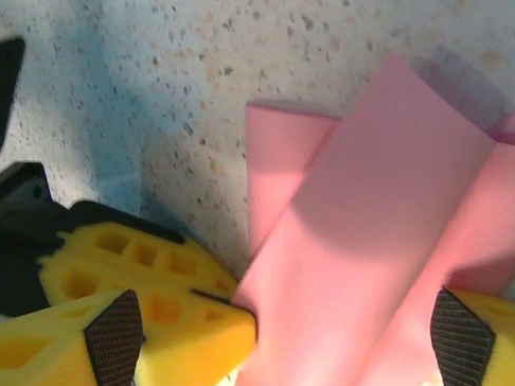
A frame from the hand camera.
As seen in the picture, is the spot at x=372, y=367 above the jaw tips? no
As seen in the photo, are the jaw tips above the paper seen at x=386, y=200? no
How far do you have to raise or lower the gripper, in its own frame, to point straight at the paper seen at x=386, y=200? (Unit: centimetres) 2.3 up
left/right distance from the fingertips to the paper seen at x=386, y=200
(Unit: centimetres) 2.2 to the right
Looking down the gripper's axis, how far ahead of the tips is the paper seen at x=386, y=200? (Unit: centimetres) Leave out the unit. 1.0
